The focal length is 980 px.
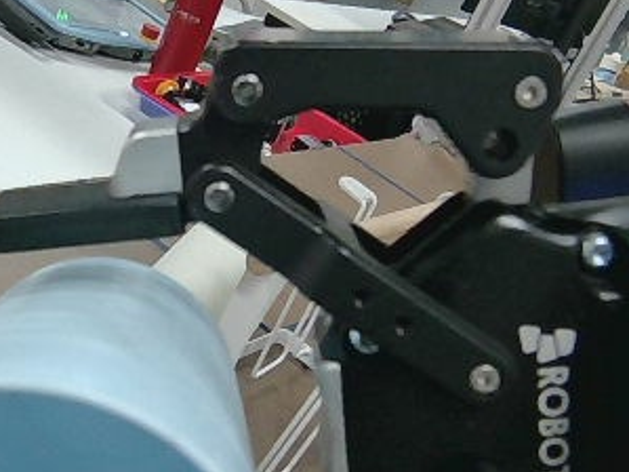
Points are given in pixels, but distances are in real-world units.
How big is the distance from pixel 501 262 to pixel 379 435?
0.129 feet

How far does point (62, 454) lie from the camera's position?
0.197m

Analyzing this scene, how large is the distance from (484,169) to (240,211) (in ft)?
0.144

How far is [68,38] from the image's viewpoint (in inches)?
53.02

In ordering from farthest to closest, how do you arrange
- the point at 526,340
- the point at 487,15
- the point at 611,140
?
the point at 487,15 → the point at 611,140 → the point at 526,340

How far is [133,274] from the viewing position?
0.662 feet

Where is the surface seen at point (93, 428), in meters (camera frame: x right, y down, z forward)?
(-0.045, 0.040, 0.197)

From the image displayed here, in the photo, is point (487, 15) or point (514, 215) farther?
point (487, 15)

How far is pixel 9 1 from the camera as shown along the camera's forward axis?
53.36 inches

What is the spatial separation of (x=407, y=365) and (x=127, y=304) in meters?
0.053

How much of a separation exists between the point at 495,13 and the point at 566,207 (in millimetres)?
1201

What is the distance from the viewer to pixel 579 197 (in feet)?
0.834

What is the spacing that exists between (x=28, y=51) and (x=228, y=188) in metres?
1.220

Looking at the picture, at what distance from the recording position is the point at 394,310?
173 millimetres

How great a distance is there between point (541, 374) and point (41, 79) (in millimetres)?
1151

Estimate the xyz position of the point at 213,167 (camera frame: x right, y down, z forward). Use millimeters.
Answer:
(-17, -12, 166)

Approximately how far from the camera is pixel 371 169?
124.3 centimetres

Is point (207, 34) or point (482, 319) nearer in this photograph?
point (482, 319)

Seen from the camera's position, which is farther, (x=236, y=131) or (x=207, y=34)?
(x=207, y=34)

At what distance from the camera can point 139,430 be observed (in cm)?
19.6

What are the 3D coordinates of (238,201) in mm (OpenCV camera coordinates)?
(-13, -6, 168)

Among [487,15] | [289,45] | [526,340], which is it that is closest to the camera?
[289,45]

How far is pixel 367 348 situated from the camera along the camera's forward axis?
0.182 m
